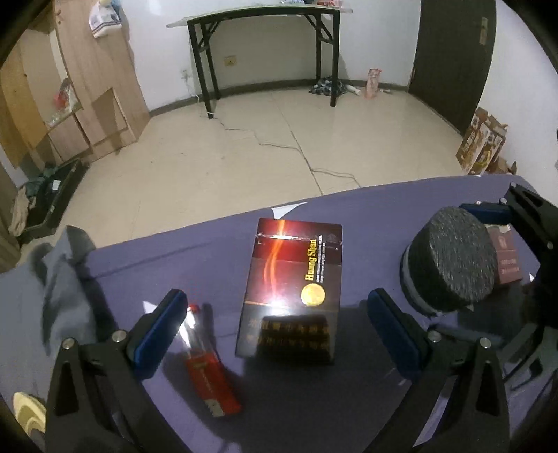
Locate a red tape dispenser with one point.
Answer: There isn't a red tape dispenser in this view.
